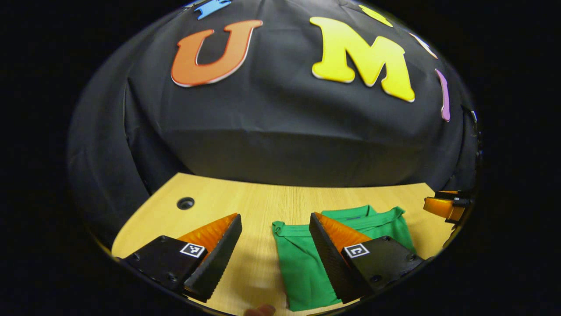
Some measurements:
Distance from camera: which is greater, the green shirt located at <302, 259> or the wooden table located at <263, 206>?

The wooden table sits farther back.

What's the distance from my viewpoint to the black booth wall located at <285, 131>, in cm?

The black booth wall located at <285, 131> sits about 33.2 cm away.

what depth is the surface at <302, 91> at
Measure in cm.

About 28.8 cm.

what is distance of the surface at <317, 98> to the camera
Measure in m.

It's 0.292 m away.

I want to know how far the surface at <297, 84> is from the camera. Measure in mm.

281 mm from the camera.

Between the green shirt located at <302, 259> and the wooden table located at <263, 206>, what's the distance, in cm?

Straight line: 17.1 cm.

